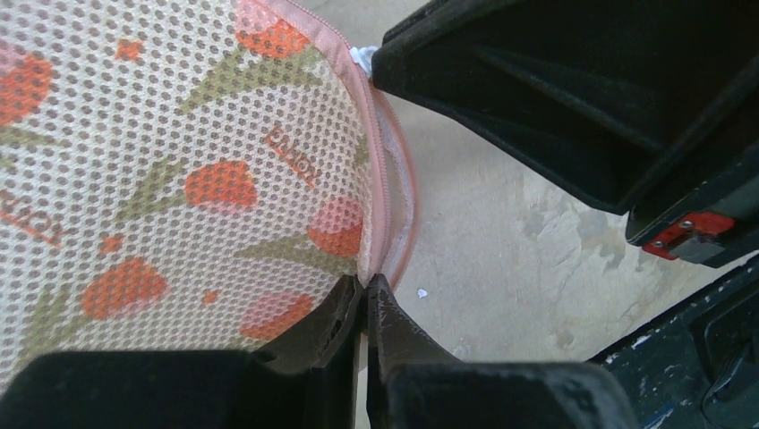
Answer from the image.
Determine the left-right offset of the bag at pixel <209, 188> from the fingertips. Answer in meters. left 0.050 meters
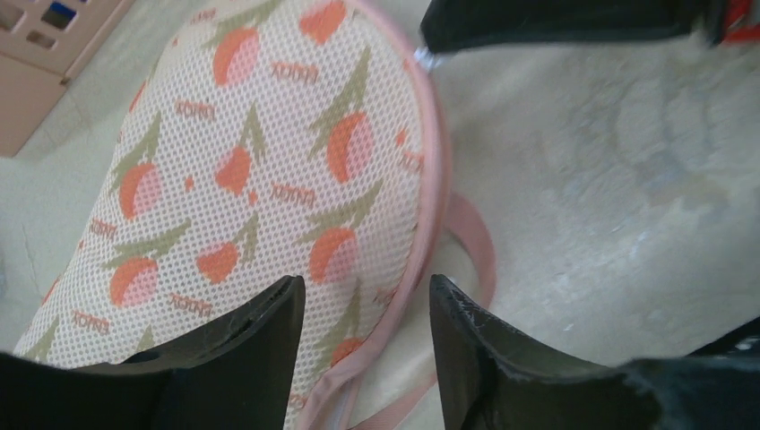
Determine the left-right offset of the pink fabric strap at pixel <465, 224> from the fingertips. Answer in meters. right 0.051 meters
